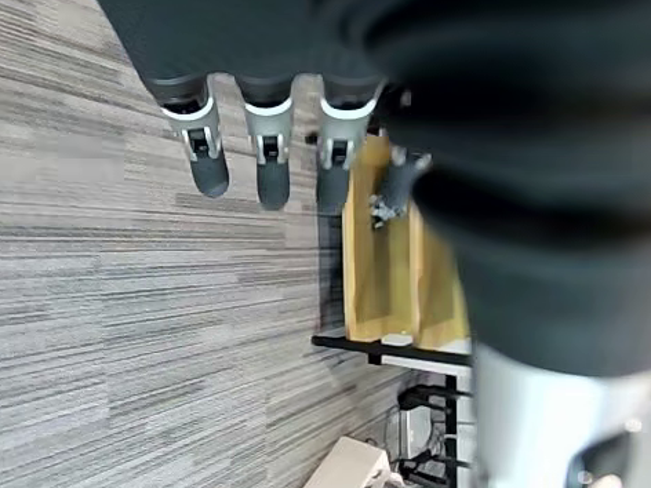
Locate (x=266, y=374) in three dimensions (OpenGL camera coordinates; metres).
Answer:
(-0.131, -0.294, -0.938)

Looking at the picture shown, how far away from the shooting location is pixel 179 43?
8.1cm

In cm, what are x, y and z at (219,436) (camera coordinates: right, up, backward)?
(-21.2, -38.9, -83.5)

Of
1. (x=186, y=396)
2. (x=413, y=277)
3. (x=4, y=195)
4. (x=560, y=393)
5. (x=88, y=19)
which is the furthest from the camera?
(x=413, y=277)

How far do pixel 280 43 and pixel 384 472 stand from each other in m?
1.164

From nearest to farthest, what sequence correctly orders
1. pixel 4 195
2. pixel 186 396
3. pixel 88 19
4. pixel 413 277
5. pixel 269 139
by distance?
pixel 269 139, pixel 4 195, pixel 88 19, pixel 186 396, pixel 413 277

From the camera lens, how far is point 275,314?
0.963 m

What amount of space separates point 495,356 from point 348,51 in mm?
57

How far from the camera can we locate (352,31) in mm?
62

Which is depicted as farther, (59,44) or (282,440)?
(282,440)

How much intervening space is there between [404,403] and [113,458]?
0.995 meters

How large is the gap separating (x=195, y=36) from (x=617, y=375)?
89 millimetres

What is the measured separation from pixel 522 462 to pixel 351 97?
91mm

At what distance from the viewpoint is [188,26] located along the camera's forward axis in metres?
0.076

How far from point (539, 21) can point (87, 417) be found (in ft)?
2.522

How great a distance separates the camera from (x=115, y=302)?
68.4 cm

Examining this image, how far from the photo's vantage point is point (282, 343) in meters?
0.981

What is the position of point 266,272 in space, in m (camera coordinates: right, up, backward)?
(-0.130, -0.065, -0.947)

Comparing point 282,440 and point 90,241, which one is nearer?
point 90,241

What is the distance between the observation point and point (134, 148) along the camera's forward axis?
28.23 inches

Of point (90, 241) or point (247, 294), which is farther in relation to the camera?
point (247, 294)

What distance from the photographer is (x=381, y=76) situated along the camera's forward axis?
2.80 inches

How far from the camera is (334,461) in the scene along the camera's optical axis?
42.40 inches
